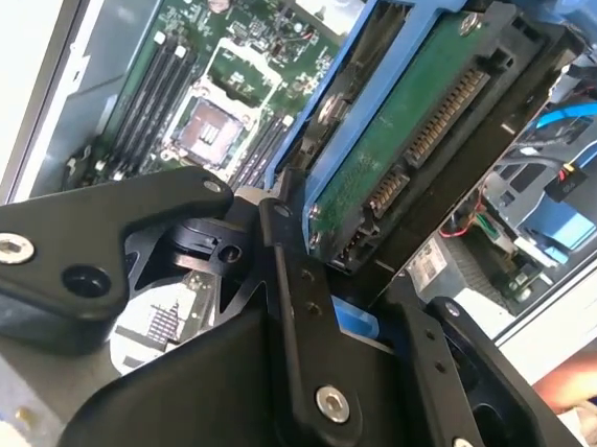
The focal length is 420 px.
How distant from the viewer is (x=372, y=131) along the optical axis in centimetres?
11.7

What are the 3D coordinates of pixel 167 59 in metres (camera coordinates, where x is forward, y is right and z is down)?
(0.399, -0.126, -0.159)

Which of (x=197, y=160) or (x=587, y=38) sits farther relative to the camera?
(x=197, y=160)

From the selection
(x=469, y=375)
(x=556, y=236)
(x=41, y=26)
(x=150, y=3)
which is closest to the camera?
(x=469, y=375)

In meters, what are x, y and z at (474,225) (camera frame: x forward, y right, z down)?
(0.423, 0.182, 0.002)

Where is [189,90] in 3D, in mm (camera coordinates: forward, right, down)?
(414, -108, -133)

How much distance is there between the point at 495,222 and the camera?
40.1cm

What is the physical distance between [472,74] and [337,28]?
24.6 cm

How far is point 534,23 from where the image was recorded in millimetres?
84

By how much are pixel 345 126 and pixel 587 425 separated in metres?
1.019

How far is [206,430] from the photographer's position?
0.200ft

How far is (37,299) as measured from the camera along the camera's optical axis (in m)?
0.062

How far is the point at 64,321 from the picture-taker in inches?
2.46

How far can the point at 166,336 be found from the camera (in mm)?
403

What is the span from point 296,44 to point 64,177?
260 mm

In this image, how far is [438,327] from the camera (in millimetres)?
102

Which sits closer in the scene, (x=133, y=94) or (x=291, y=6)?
(x=291, y=6)

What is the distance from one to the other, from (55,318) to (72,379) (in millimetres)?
10

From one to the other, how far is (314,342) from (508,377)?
0.055 m

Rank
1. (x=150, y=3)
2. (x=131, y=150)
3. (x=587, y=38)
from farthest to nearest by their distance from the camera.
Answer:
1. (x=131, y=150)
2. (x=150, y=3)
3. (x=587, y=38)

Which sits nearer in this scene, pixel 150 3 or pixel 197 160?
pixel 150 3

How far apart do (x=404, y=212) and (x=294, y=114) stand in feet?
1.110

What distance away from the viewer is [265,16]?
1.259 feet
